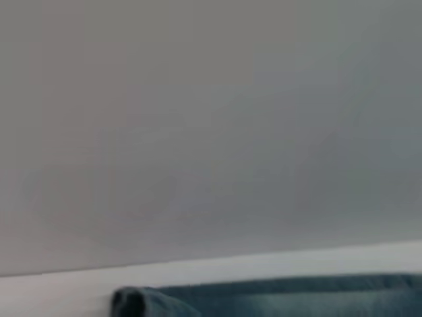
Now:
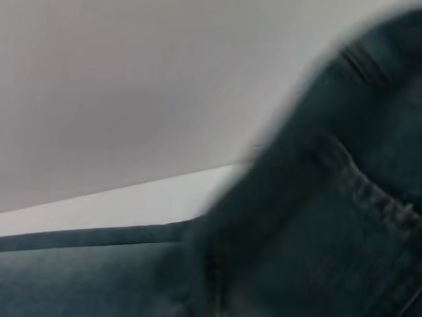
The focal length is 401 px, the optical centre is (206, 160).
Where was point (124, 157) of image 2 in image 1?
[352, 219]
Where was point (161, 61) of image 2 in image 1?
[414, 144]
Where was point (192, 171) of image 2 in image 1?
[403, 237]
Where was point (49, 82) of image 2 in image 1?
[322, 157]
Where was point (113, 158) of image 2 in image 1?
[344, 218]
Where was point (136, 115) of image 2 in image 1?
[376, 186]
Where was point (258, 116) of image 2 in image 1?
out of view
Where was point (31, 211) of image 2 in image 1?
[270, 252]
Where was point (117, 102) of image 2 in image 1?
[365, 174]
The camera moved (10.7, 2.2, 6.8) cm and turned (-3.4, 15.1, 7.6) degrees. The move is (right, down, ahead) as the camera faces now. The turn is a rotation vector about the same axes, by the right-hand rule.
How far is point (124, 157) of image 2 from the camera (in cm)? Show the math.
In image 1: (352, 219)
Lens distortion: small
With the camera's turn undone = (352, 219) rotated by (3.4, -15.1, -7.6) degrees = (245, 180)
Parallax in x = 245 - 124 = 121 px
Pixels from centre = 245 - 206 = 39 px
Depth = (focal length × move right - pixels from centre × move ahead) / parallax = (401 × 10.7 - 39 × 6.8) / 121 = (4290.7 - 265.2) / 121 = 4025.5 / 121 = 33.3 cm
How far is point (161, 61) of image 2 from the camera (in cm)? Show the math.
In image 1: (414, 144)
Lens distortion: small
With the camera's turn undone = (414, 144) rotated by (3.4, -15.1, -7.6) degrees = (290, 104)
Parallax in x = 290 - 161 = 129 px
Pixels from centre = 290 - 206 = 84 px
Depth = (focal length × move right - pixels from centre × move ahead) / parallax = (401 × 10.7 - 84 × 6.8) / 129 = (4290.7 - 571.2) / 129 = 3719.5 / 129 = 28.8 cm
